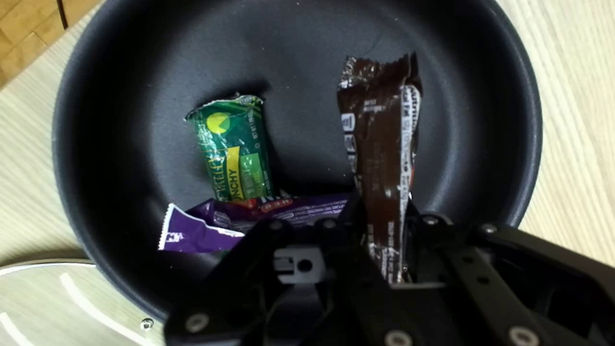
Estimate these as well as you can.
Out of the brown wrapped bar @ column 379, row 129 and the purple wrapped bar @ column 199, row 233, closest to the camera is the brown wrapped bar.
Straight-line distance, the brown wrapped bar @ column 379, row 129 to the purple wrapped bar @ column 199, row 233: 6 in.
The distance from the green wrapped bar @ column 233, row 149 to the surface at column 557, row 146 is 10 in.
By my estimate, the surface at column 557, row 146 is 11 in from the camera.
